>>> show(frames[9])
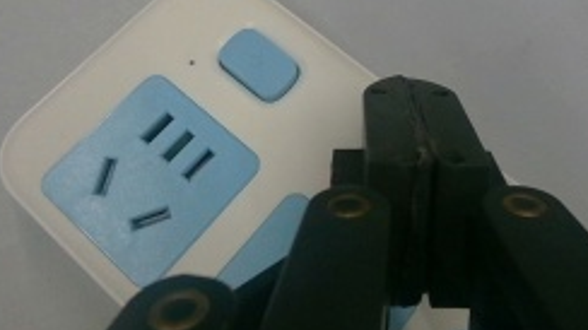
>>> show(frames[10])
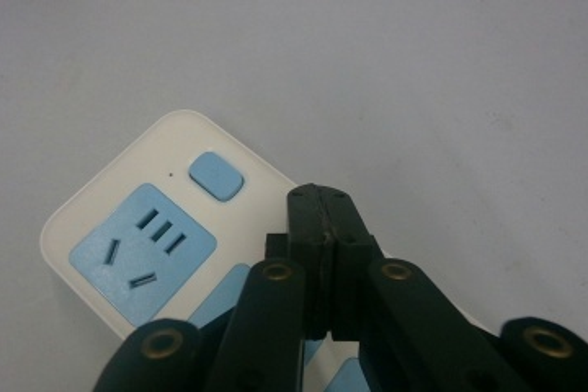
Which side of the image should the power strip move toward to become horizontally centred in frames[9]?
Right
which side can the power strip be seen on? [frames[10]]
Left
